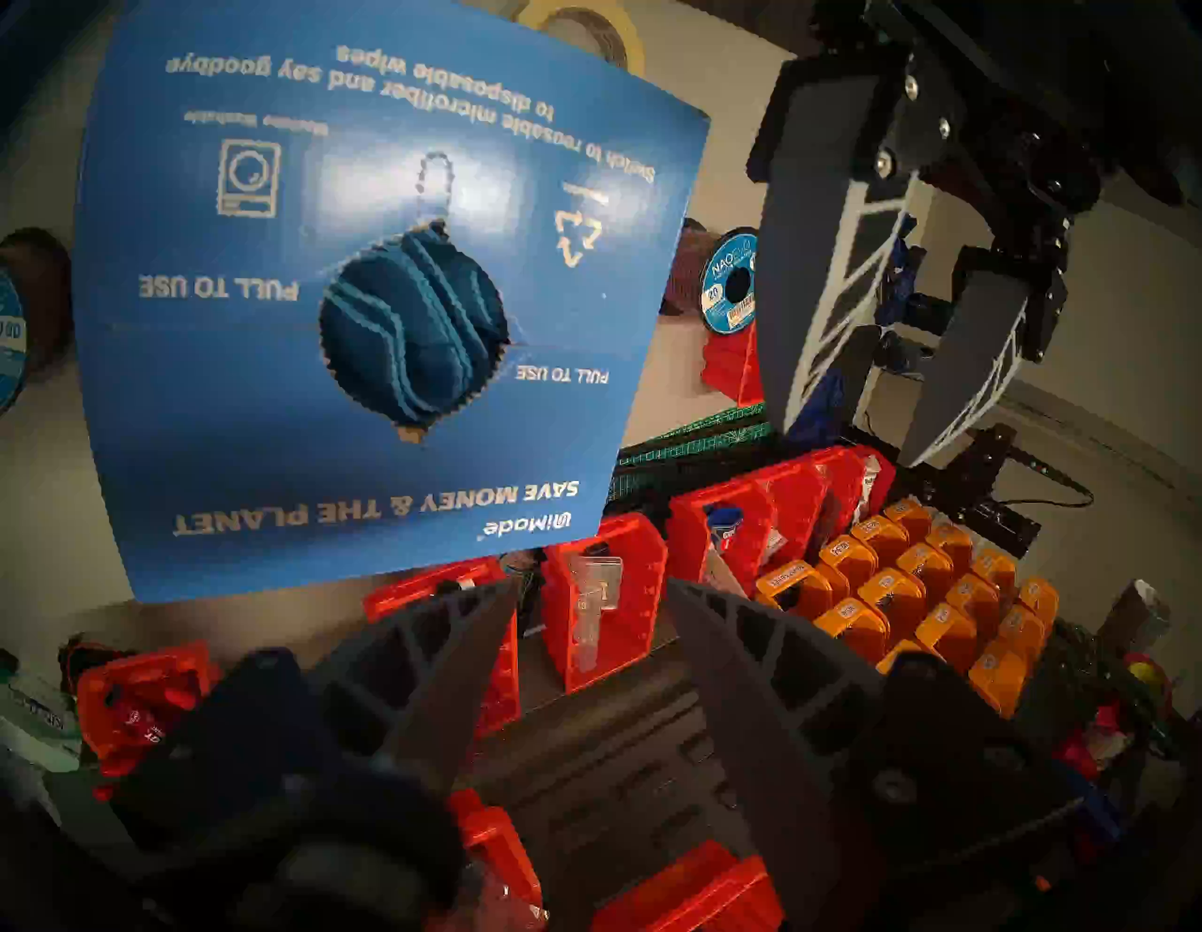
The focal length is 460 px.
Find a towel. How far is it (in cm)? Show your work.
Location: (412, 329)
Edge pixels: (335, 378), (491, 280)
Size in the image = sqrt((491 - 335)**2 + (378 - 280)**2) = 184 px
Real size ~ 5.5 cm
Depth = focal length * real size / size in the image = 460 * 5.5 / 184 = 13.8 cm
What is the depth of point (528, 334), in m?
0.15
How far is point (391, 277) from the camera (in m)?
0.13
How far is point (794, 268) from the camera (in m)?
0.10
